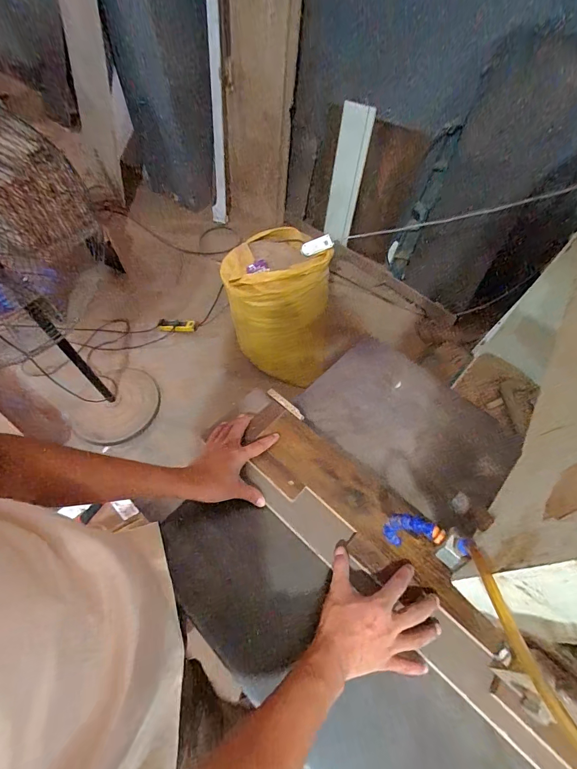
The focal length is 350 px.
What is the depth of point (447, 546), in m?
0.372
